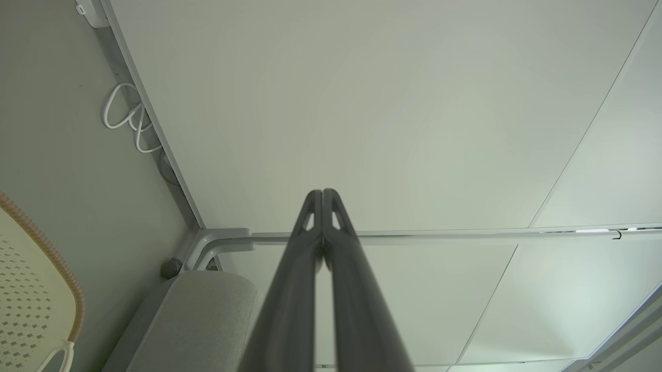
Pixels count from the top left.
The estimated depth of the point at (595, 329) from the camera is 1.280 meters.
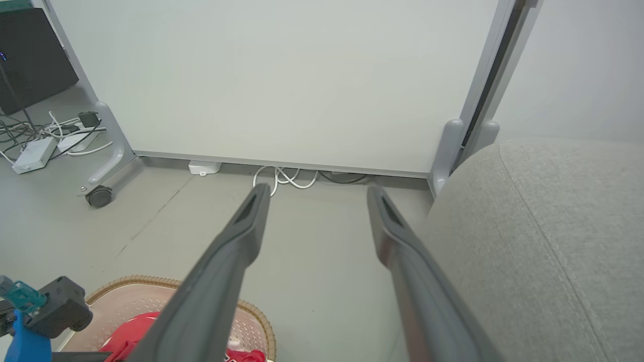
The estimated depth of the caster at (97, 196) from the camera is 0.681 meters.
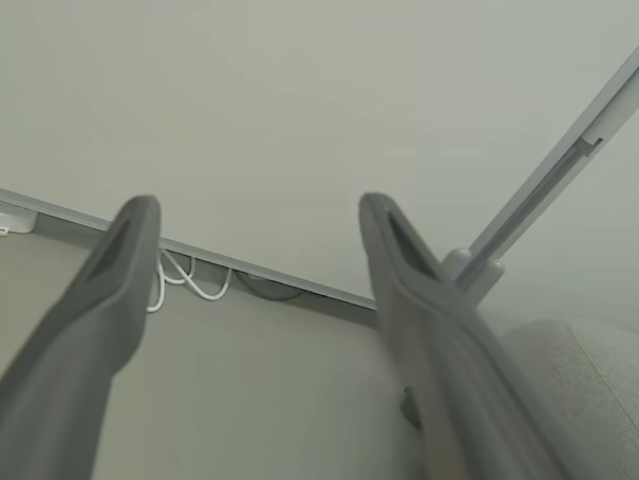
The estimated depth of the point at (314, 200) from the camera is 0.801 meters.
